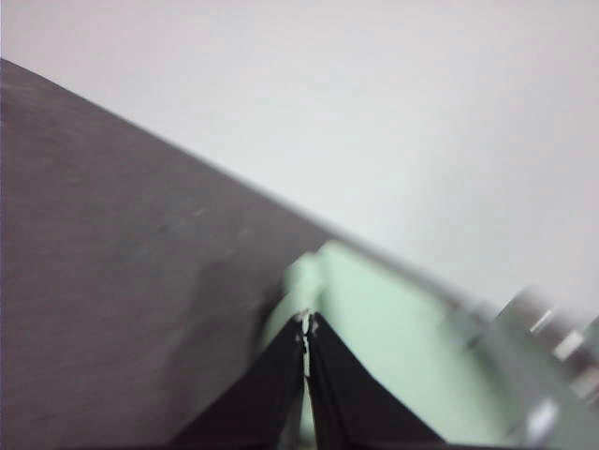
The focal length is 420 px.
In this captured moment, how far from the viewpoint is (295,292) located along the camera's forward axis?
34.9cm

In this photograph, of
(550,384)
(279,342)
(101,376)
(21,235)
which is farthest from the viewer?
(550,384)

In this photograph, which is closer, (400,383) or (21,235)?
(400,383)

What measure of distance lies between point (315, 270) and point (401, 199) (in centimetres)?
43.3

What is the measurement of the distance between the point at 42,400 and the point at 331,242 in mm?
497

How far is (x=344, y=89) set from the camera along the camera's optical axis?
2.217ft

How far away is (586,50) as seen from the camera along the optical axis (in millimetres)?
682

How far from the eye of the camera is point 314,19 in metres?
0.630

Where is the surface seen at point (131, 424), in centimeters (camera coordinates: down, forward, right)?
(11.7, 25.3, -10.3)

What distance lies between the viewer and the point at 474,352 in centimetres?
36.9

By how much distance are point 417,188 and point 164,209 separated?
0.456m

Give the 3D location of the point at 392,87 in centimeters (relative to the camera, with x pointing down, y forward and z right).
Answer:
(-22.0, 68.1, 13.7)

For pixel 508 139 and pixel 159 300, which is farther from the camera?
pixel 508 139

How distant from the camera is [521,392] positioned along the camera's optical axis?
1.006ft

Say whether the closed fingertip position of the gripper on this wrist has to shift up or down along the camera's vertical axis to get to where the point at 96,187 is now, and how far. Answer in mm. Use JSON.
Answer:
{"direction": "up", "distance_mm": 69}

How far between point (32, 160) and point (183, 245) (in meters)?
0.170

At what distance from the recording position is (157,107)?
0.662 metres

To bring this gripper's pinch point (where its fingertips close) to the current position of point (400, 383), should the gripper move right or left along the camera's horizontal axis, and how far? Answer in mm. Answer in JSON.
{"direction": "right", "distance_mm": 59}

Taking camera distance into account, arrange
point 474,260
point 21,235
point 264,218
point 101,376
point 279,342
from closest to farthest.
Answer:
point 279,342, point 101,376, point 21,235, point 264,218, point 474,260

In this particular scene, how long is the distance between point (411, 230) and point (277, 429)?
0.748 metres

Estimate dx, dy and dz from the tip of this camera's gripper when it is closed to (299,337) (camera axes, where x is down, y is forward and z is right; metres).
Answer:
(-0.003, -0.020, -0.003)

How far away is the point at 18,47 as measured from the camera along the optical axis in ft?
1.997

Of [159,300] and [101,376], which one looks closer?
[101,376]

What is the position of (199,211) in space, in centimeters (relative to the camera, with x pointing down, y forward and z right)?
(-1.8, 53.0, -13.3)

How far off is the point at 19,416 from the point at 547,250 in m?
0.882

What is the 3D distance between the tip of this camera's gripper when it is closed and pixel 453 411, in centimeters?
20.6

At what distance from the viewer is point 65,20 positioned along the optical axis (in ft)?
1.967
